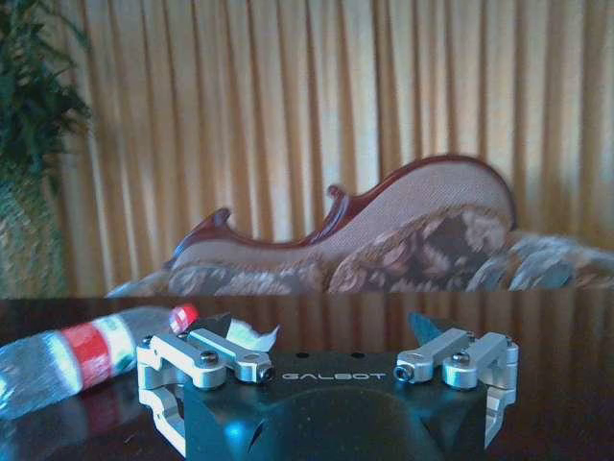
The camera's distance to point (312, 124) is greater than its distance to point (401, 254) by 77 cm.
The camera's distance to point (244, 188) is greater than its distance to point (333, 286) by 84 cm.
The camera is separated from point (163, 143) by 243 cm.
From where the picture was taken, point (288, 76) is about 226 cm away.
